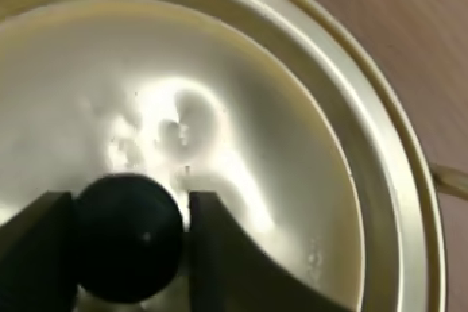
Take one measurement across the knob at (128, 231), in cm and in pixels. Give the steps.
Real span ≈ 2.9 cm
Edge pixels: (127, 173), (130, 303)
Span in pixels = √((130 - 127)² + (303 - 173)²) = 130 px
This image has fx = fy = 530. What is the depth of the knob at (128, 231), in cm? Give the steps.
Distance = focal length × real span / span in pixels = 530 × 2.9 / 130 = 11.8 cm
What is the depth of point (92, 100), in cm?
13.8
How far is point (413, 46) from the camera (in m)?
0.239
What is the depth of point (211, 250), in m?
0.089
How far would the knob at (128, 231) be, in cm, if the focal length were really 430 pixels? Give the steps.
Distance = focal length × real span / span in pixels = 430 × 2.9 / 130 = 9.6 cm
